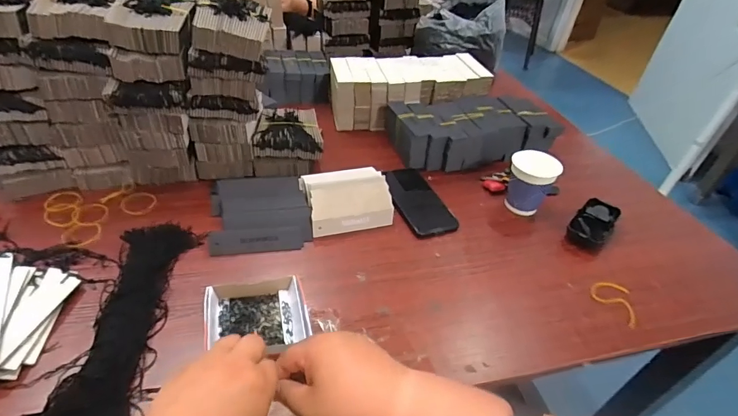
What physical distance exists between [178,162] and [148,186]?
6.5 centimetres

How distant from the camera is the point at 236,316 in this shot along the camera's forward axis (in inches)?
19.60

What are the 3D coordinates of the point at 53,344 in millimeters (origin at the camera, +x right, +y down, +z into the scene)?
(-348, 150, 447)

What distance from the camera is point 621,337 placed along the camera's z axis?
54.2 cm

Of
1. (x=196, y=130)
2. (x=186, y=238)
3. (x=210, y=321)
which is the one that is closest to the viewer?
(x=210, y=321)

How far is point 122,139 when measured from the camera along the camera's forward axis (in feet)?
2.043

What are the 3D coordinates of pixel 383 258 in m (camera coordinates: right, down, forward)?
(0.020, 0.072, 0.603)

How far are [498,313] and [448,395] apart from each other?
26.0 cm

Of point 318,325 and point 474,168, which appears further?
point 474,168

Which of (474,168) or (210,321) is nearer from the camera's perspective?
(210,321)

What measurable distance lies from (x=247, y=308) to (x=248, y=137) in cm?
30.3

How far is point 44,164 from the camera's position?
0.608 meters

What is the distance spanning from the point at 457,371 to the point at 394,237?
21.3 centimetres

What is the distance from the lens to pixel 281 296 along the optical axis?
0.527 meters

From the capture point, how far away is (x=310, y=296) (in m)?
0.552

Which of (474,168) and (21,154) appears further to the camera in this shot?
(474,168)

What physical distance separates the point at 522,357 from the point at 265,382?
1.112 ft

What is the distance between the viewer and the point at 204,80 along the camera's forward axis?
23.43 inches

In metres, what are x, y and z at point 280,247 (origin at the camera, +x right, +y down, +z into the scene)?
(-0.128, 0.056, 0.598)

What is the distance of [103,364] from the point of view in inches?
16.40

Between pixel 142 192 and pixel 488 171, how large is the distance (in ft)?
1.970

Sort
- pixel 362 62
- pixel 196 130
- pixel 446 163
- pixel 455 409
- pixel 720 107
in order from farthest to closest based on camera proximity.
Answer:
pixel 720 107 > pixel 362 62 > pixel 446 163 > pixel 196 130 > pixel 455 409

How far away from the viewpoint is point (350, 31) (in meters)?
0.996
